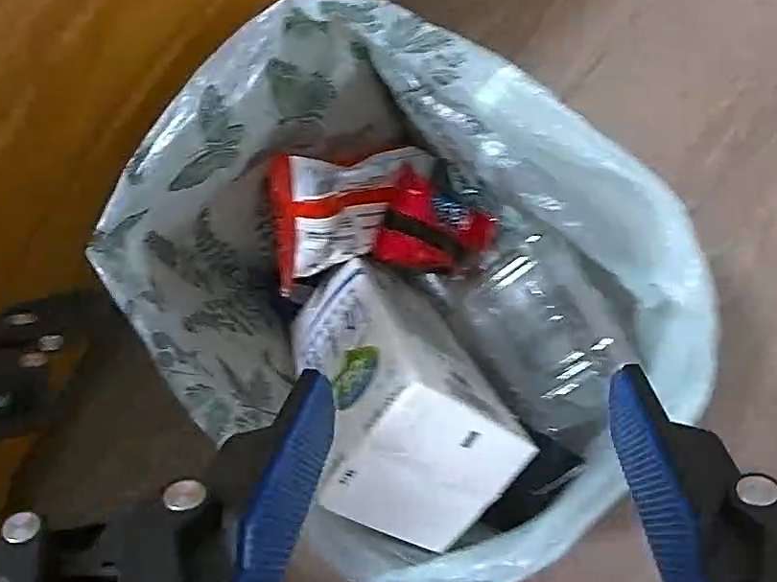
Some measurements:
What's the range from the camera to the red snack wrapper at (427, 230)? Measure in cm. I'd say 38.5 cm.
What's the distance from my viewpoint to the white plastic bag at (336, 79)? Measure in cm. 30.6 cm or so.
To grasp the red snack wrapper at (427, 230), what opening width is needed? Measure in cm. 7.3 cm
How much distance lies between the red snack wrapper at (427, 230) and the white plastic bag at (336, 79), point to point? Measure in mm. Around 122 mm.
